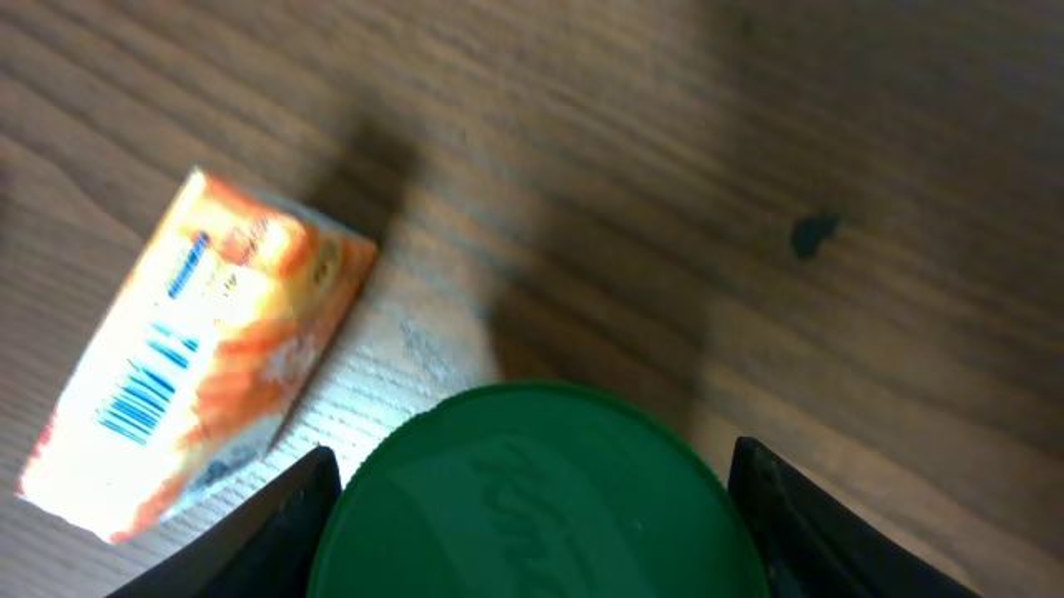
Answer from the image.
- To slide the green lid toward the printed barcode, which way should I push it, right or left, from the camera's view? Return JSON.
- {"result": "left"}
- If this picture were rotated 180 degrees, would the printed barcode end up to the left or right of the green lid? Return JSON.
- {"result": "right"}
